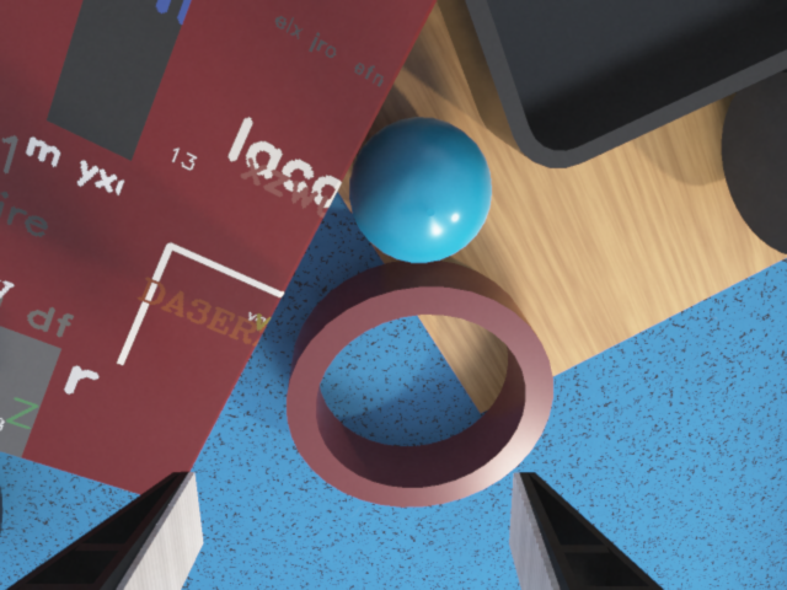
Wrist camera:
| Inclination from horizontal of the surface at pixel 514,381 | 90° |
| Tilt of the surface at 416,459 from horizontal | 90° |
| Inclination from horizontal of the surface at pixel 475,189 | 41° |
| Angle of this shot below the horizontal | 64° |
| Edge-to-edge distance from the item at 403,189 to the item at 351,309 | 0.9cm |
